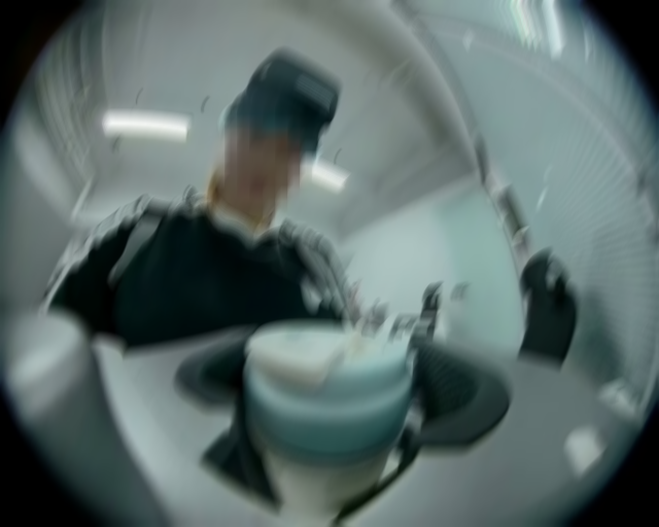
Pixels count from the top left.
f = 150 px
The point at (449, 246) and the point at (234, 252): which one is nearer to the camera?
the point at (234, 252)
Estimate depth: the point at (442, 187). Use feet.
6.7 feet
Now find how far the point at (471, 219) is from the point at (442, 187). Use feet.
2.3 feet
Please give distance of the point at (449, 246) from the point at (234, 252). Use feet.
8.2 feet
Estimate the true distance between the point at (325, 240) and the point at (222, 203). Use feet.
11.5 feet
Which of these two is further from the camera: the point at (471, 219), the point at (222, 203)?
the point at (471, 219)
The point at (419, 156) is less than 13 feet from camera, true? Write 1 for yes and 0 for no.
1
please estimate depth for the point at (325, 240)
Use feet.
12.2 feet
